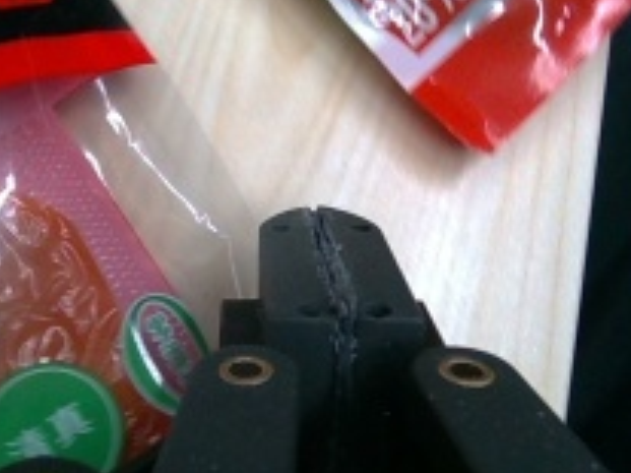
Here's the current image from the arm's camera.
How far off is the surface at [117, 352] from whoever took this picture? Somewhere near 0.102 metres.
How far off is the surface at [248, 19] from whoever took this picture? Somewhere near 0.132 metres.
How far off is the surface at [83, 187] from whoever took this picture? Somewhere near 0.108 metres.
